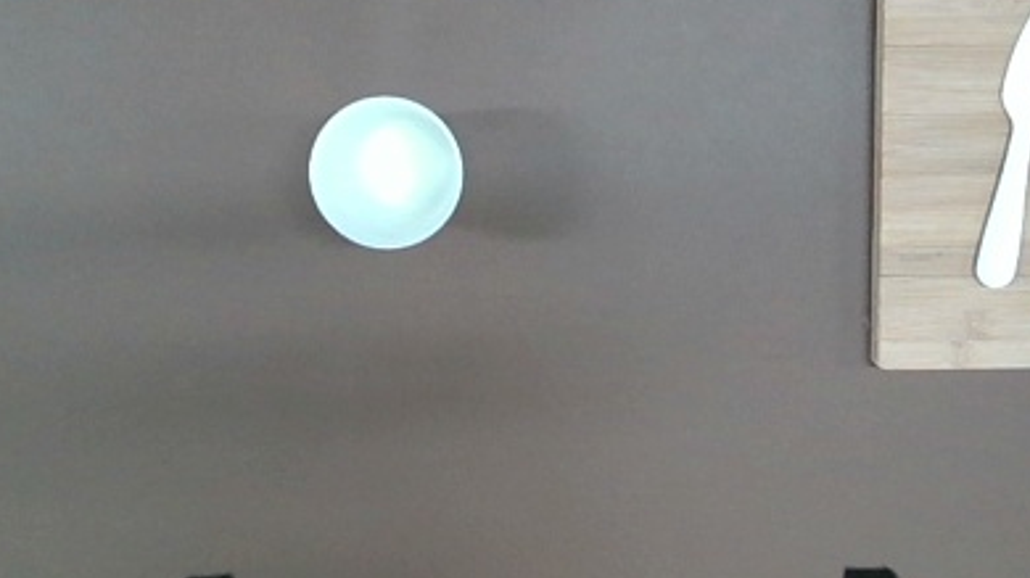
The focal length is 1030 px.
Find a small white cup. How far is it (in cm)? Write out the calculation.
Position in the image: (386, 159)
Edge pixels: (385, 96), (385, 249)
Span in the image = 249 - 96 = 153 px
Actual span ~ 7.6 cm
Distance from the camera = focal length * actual span / span in the image = 1030 * 7.6 / 153 = 51.2 cm
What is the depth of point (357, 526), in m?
0.607
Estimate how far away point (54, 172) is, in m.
0.587
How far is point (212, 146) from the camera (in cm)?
58.6
